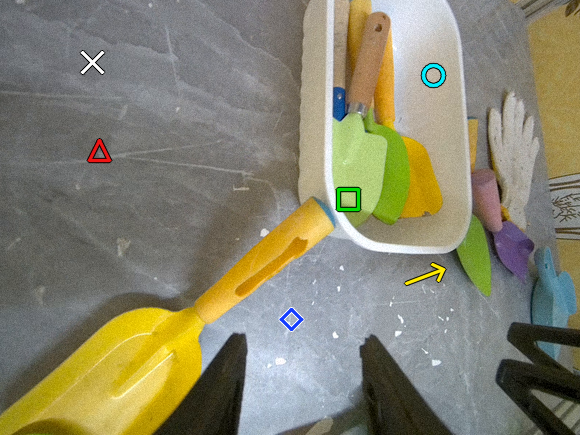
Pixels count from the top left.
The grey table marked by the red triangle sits 157 mm from the camera.
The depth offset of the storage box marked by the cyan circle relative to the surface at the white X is 97 mm.
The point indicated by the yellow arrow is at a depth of 297 mm.
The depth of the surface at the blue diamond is 205 mm.
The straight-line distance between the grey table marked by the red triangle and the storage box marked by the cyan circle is 313 mm.
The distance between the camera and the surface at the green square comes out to 211 mm.
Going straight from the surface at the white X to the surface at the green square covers 203 mm.
